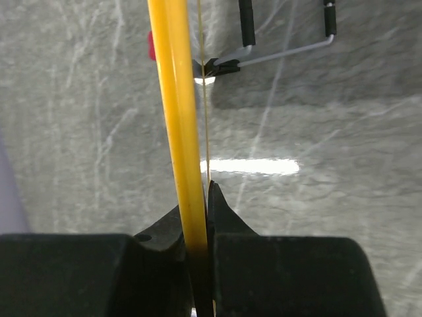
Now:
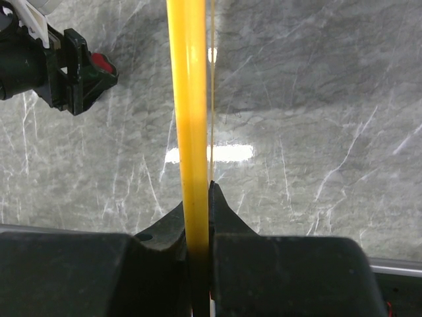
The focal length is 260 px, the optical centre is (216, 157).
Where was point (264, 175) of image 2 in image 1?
hidden
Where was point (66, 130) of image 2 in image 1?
[135, 177]
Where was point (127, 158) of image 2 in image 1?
hidden
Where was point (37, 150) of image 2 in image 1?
[107, 191]
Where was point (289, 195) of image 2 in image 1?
hidden
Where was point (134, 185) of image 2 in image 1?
hidden
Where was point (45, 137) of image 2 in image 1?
[115, 180]
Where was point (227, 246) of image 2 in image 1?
on the gripper
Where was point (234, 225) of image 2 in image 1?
on the gripper
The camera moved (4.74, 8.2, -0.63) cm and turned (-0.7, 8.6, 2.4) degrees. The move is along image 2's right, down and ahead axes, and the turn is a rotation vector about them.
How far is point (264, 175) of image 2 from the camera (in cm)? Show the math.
Same point in image 1: hidden, so can't triangulate
Estimated depth ≈ 34.5 cm
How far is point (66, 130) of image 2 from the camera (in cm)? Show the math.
Same point in image 1: (135, 177)
Lens distortion: small
With the camera's turn undone = (135, 177) rotated by (0.7, -8.6, -2.4) degrees = (91, 179)
Shift in y = 179 - 130 = 49 px
Pixels from centre = 179 - 157 = 22 px
Depth = (focal length × move down - pixels from centre × move ahead) / shift = (260 × 8.2 - 22 × (-0.63)) / 49 = (2132 - (-13.86)) / 49 = 2145.86 / 49 = 43.8 cm
